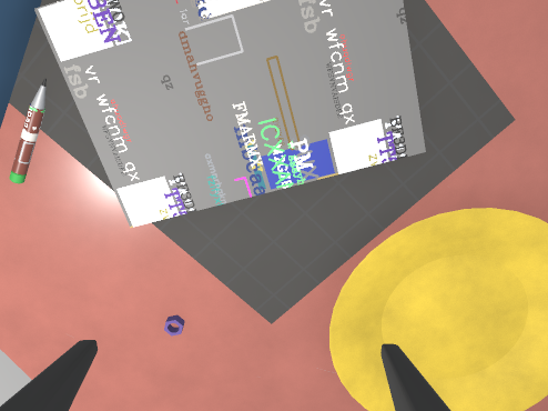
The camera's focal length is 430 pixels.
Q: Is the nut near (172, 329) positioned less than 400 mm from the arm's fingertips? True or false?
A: True
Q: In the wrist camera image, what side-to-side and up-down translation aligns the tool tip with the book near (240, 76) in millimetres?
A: 16 left; 66 up
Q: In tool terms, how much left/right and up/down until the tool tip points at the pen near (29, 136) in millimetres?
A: 179 left; 22 up
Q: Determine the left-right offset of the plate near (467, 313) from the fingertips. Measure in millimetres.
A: 184 right
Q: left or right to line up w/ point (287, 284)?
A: right
